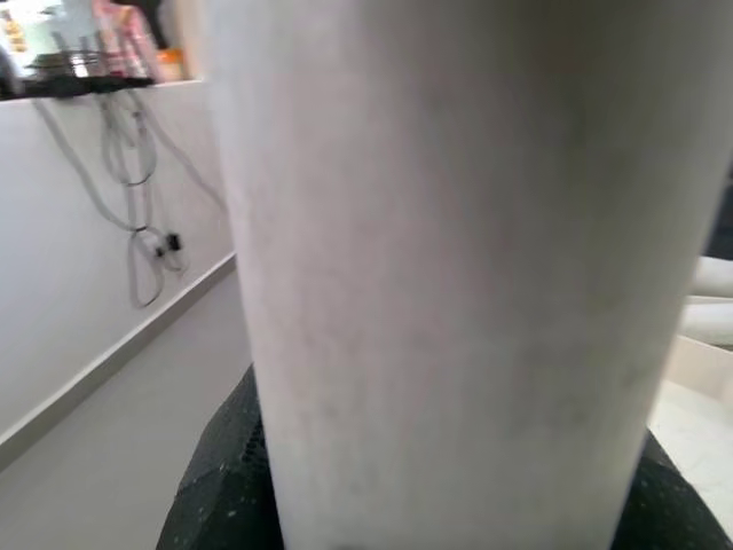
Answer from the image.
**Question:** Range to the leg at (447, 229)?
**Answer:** 1.8 in

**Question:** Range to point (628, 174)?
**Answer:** 1.7 in

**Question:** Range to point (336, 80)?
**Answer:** 1.7 in

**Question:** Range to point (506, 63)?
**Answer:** 1.6 in

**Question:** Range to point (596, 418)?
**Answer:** 2.2 in

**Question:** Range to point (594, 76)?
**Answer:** 1.6 in

